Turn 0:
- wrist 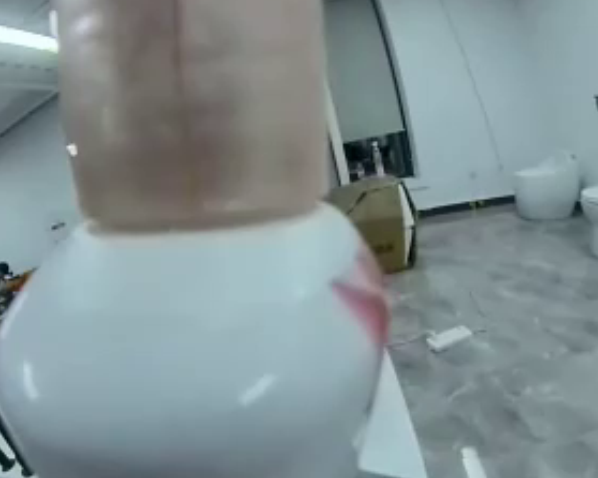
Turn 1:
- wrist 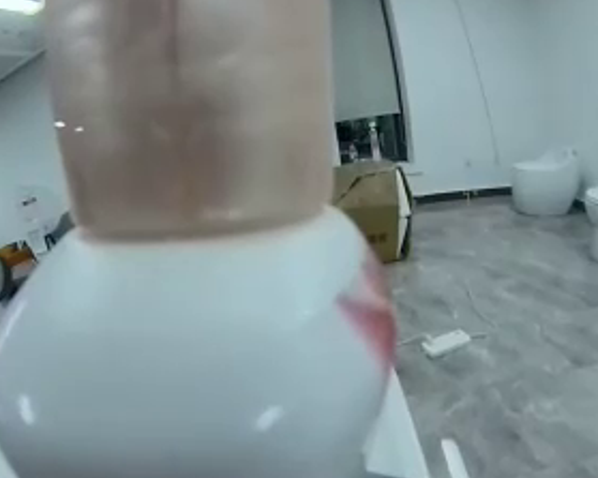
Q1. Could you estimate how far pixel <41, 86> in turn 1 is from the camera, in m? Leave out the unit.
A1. 3.16

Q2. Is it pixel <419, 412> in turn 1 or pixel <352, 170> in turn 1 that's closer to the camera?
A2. pixel <419, 412> in turn 1

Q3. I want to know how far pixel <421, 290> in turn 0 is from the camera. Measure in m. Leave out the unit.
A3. 2.10

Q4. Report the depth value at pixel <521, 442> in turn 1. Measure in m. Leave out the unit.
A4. 0.89

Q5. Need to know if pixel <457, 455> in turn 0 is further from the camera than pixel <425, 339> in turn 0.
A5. No.

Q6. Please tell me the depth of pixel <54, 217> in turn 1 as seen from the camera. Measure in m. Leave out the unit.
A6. 3.62

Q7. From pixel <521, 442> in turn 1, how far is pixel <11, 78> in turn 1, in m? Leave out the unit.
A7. 5.56

